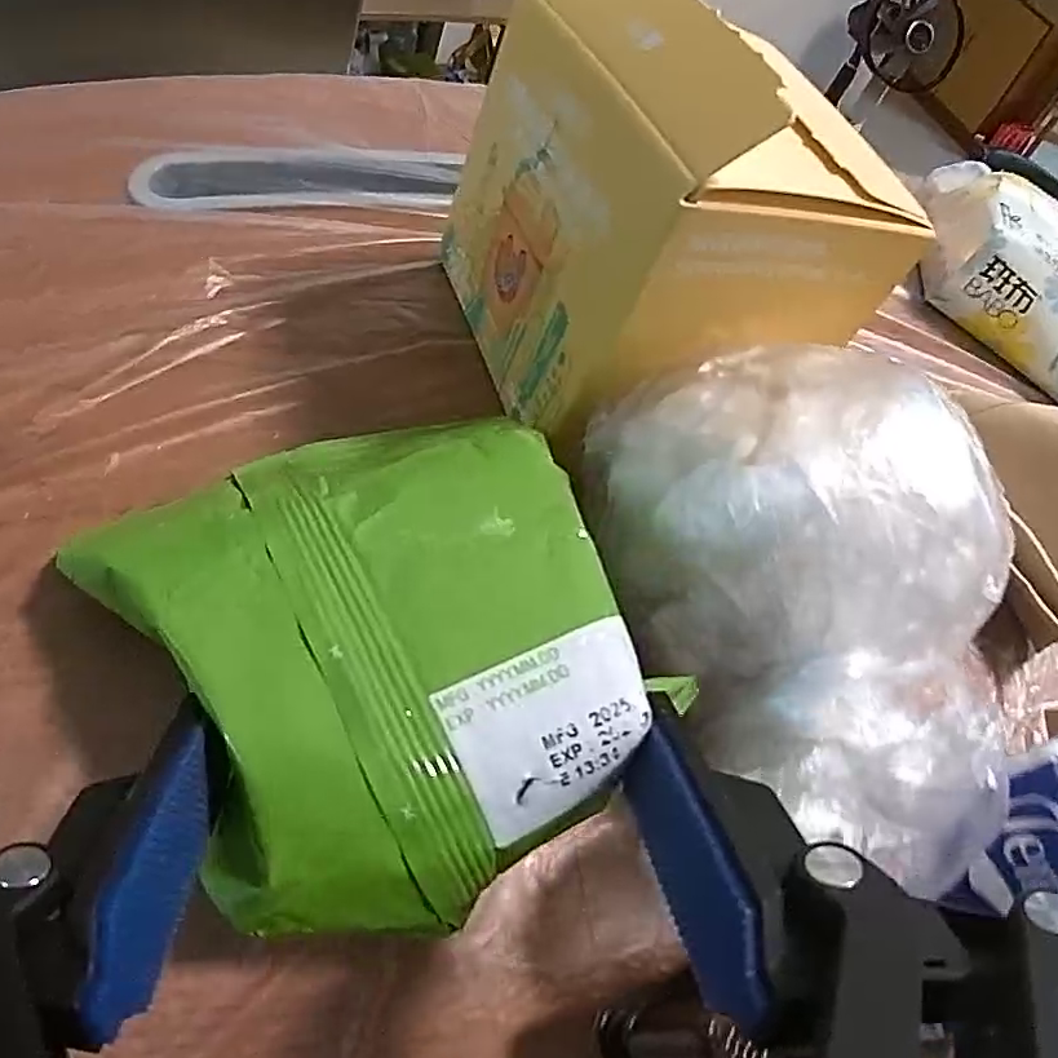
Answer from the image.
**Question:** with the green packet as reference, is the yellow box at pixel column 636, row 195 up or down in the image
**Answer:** Up.

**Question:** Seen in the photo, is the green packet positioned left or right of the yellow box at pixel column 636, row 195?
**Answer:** Left.

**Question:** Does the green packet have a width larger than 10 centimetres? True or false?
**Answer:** False.

